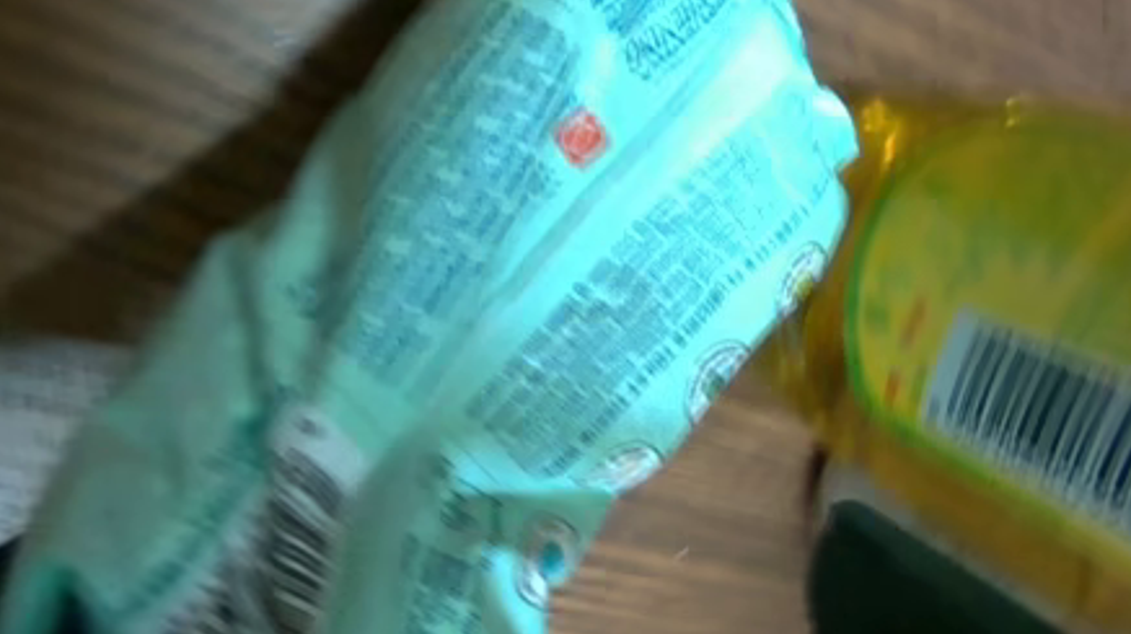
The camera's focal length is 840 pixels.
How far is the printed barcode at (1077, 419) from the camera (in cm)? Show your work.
Real size ≈ 1.6 cm
Edge pixels: (1043, 490), (1104, 364)
Size in pixels = √((1104 − 1043)² + (490 − 364)²) = 140 px
Depth = focal length × real size / size in pixels = 840 × 1.6 / 140 = 9.6 cm
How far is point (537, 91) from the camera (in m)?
0.090
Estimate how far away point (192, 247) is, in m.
0.119
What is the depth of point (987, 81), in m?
0.159
